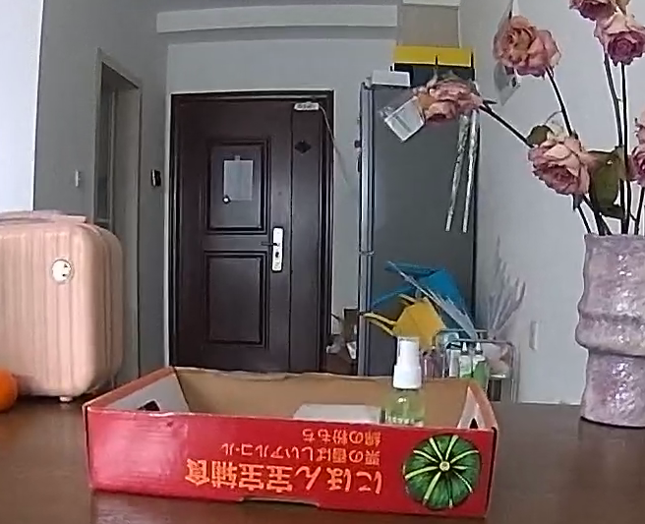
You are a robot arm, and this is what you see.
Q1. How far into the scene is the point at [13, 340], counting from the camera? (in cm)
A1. 91.1 centimetres

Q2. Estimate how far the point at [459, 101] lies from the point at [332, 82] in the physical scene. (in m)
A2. 4.543 metres

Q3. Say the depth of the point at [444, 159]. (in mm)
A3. 3485 millimetres

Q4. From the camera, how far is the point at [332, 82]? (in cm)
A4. 521.9 centimetres

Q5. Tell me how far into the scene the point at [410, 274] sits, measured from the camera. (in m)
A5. 3.081 metres

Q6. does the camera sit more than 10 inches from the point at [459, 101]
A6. yes

